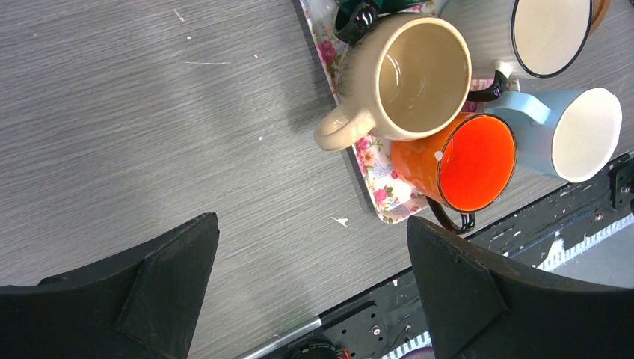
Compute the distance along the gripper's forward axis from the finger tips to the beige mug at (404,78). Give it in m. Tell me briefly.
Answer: 0.186 metres or so.
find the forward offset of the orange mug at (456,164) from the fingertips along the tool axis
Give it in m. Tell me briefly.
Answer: About 0.150 metres.
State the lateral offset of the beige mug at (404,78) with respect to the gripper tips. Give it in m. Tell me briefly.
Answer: Something like 0.084 metres to the right.
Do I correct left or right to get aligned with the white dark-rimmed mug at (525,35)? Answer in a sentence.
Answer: It's right for the white dark-rimmed mug at (525,35).
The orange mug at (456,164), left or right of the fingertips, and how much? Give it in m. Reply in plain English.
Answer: 0.150 metres to the right to line up with the orange mug at (456,164).
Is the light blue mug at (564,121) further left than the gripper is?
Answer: No
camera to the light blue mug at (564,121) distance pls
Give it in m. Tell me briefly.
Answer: Roughly 0.266 metres.
